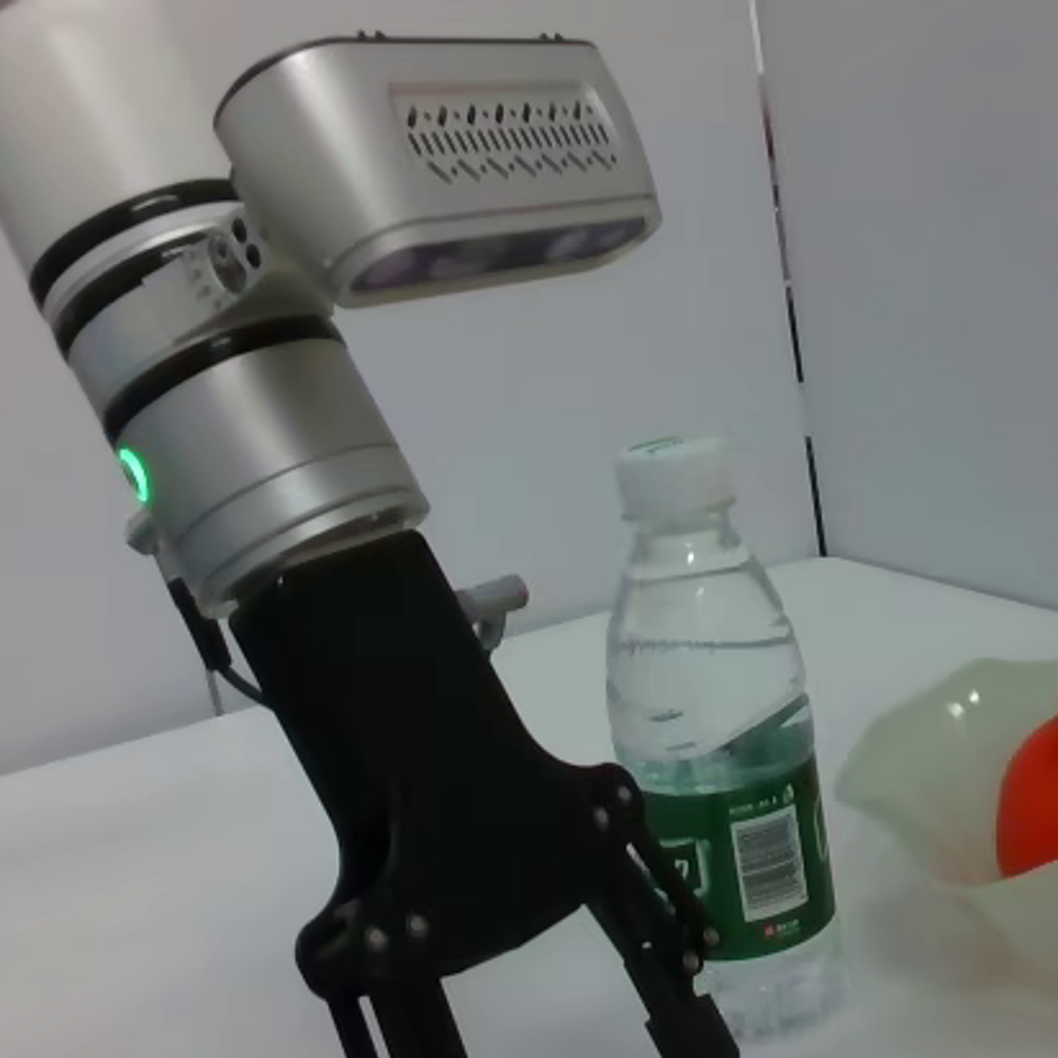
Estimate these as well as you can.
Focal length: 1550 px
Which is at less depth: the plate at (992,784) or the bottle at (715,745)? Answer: bottle
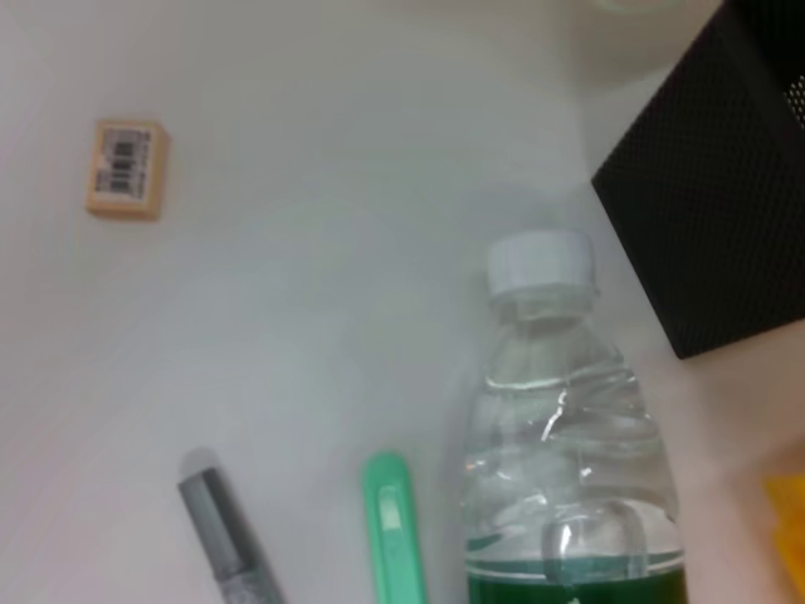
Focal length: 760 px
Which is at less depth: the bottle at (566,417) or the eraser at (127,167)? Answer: bottle
